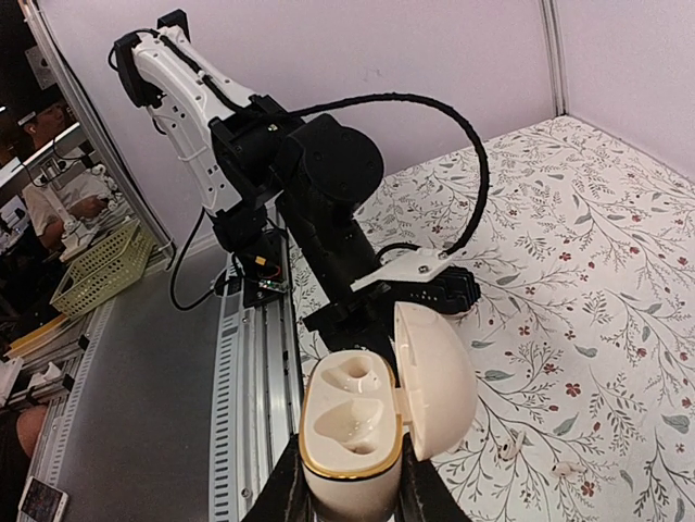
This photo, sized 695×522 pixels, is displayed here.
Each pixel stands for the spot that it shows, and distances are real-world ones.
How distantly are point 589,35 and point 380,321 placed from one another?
2.482ft

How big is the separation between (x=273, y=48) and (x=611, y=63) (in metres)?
0.680

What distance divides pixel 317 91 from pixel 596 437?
0.723 metres

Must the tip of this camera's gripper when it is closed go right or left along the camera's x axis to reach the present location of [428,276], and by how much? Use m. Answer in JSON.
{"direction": "right", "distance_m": 0.053}

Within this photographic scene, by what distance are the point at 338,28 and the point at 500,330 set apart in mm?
606

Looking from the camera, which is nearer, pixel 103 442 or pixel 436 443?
pixel 436 443

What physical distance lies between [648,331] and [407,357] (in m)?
0.398

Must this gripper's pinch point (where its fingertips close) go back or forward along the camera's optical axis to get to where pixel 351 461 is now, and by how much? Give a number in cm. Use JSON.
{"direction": "back", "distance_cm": 2.8}

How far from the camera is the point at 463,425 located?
7.1cm

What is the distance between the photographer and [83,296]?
2.480 ft

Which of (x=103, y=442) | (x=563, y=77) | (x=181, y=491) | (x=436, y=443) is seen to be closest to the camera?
(x=436, y=443)

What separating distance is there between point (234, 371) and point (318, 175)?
35.3 centimetres

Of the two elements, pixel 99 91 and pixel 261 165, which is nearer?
pixel 261 165

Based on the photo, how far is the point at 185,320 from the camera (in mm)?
614

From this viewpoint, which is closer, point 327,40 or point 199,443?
point 199,443

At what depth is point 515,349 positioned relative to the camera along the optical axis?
372mm

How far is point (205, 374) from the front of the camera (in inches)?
19.54

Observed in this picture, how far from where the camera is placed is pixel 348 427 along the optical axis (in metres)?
0.077

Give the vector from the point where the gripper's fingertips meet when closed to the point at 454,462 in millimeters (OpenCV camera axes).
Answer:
(99, 139, 210)

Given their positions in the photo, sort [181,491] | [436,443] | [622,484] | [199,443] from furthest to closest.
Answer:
[199,443] > [181,491] > [622,484] > [436,443]

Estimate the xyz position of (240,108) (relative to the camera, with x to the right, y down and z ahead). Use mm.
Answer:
(-98, -137, 309)

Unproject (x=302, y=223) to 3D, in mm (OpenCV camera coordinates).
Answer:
(-38, -29, 305)

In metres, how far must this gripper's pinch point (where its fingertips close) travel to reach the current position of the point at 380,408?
0.025

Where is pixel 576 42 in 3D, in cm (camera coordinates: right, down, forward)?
(50.4, -47.7, 61.5)

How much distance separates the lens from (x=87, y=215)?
1.160 m

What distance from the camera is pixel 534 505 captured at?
0.244m

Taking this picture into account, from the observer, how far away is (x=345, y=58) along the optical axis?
2.171ft
